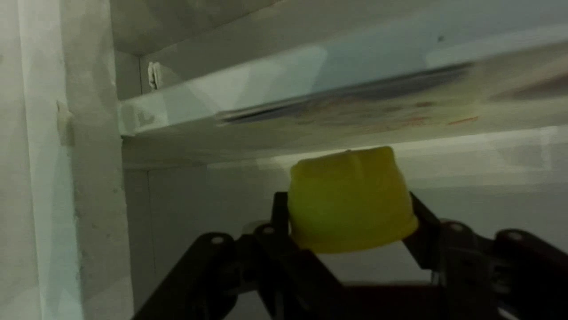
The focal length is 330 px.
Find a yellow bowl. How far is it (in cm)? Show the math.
Location: (350, 204)
Opposite edges: (289, 214), (408, 189)
Span in the image = √((408 − 289)² + (214 − 189)²) = 122 px
True span ≈ 5.0 cm
Distance = focal length × true span ÷ span in the image = 330 × 5.0 ÷ 122 = 13.5 cm
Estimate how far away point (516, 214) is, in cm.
41.9
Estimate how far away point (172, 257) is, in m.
0.762
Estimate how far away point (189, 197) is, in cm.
72.0
